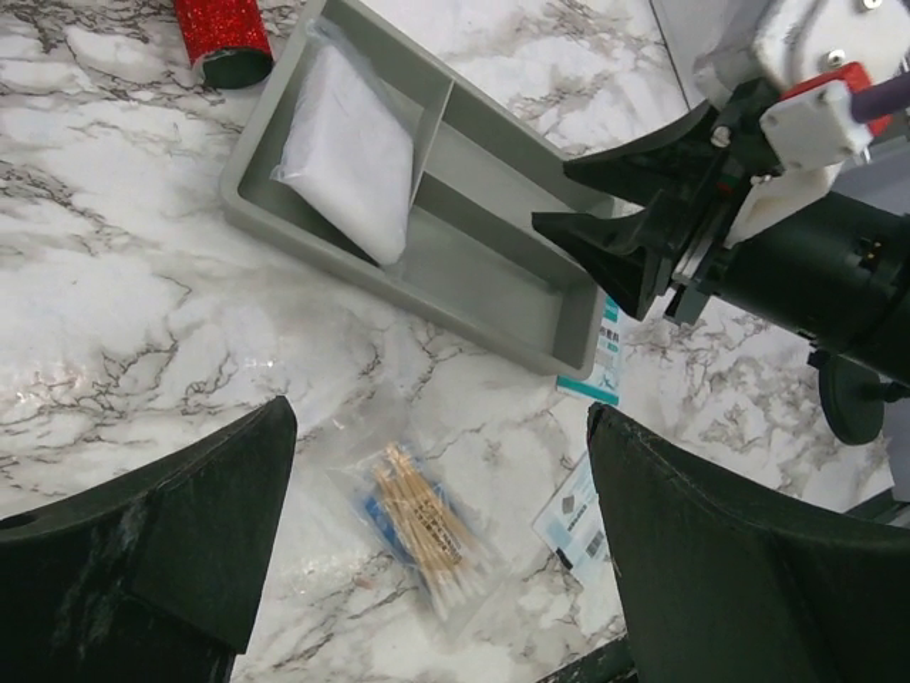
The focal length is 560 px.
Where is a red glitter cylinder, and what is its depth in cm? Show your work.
Pixel: (225, 39)
Opposite edges: (187, 50), (263, 28)
Span in pixels = sqrt((263 - 187)**2 + (50 - 28)**2) = 79 px
Actual span ~ 3.7 cm
Distance = focal length * actual span / span in pixels = 560 * 3.7 / 79 = 26.2 cm
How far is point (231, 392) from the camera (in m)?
0.269
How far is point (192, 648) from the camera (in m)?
0.095
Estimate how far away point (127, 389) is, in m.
0.246
